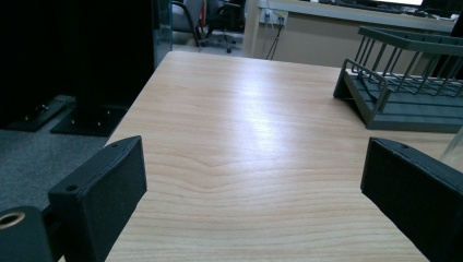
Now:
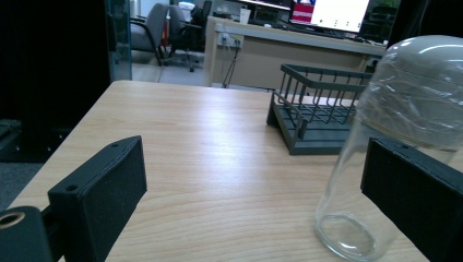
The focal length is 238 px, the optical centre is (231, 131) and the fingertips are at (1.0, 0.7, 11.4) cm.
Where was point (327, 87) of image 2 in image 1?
[428, 49]
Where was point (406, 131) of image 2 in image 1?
out of view
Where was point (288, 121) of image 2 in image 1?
[364, 93]
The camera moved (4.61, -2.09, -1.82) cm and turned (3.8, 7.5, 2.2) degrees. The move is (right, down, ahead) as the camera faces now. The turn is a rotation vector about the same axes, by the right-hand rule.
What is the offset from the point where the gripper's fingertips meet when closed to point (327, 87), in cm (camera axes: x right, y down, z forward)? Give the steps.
Match in image 1: (428, 49)
Lens distortion: small
Without the rotation = (428, 49) rotated by (-3.8, -7.5, -2.2) degrees = (375, 67)
Disparity in x = 375 - 327 = 48 px
Pixels from centre = 375 - 231 = 144 px
Depth = (focal length · move right - pixels from centre · move ahead) / disparity = (238 · 4.61 - 144 · (-1.82)) / 48 = (1097.18 - (-262.08)) / 48 = 1359.26 / 48 = 28.3 cm
Right of the camera = (x - centre x) · depth / focal length = (327 - 231) · 28.3 / 238 = 11.4 cm
Down from the camera = (y - centre y) · depth / focal length = (87 - 131) · 28.3 / 238 = -5.2 cm
Offset = (right, down, depth) - fingertips = (11.4, -5.2, 28.3) - (1.0, 0.7, 11.4) = (10.4, -5.9, 16.9) cm
Would the fingertips close on that exact spot? no
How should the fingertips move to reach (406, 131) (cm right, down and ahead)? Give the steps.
Match in image 1: out of view, so can't triangulate
Estimated depth ≈ 13.6 cm
Right of the camera = (x - centre x) · depth / focal length = (406 - 231) · 13.6 / 238 = 10.0 cm
Down from the camera = (y - centre y) · depth / focal length = (131 - 131) · 13.6 / 238 = 0.0 cm
Offset = (right, down, depth) - fingertips = (10.0, 0.0, 13.6) - (1.0, 0.7, 11.4) = (9.0, -0.7, 2.2) cm
Would the fingertips close on that exact spot? no
